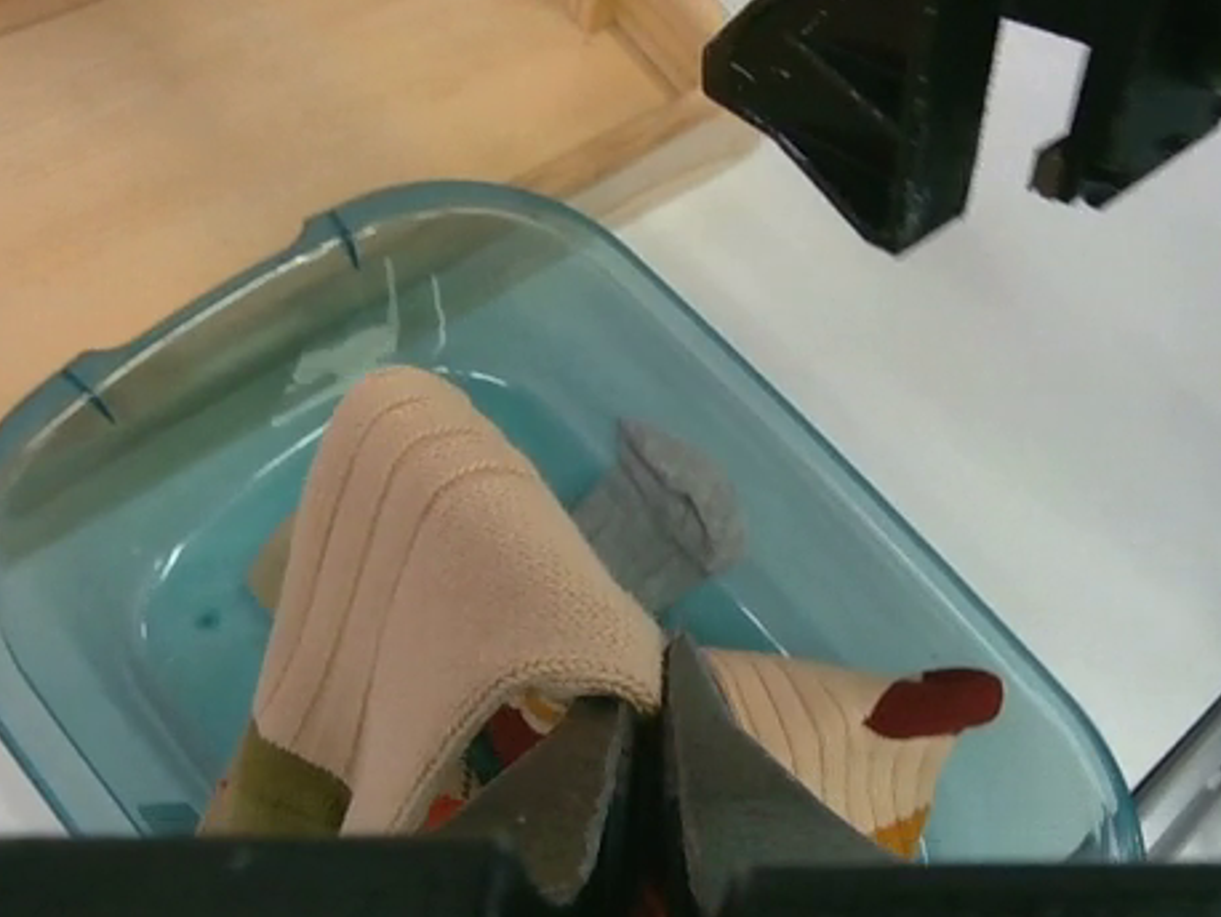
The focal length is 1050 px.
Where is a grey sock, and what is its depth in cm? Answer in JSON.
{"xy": [659, 521], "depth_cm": 40.1}
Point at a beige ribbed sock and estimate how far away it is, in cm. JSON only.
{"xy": [446, 590], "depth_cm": 14.3}
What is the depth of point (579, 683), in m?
0.12
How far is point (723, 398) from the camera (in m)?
0.37
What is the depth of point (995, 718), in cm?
35.4
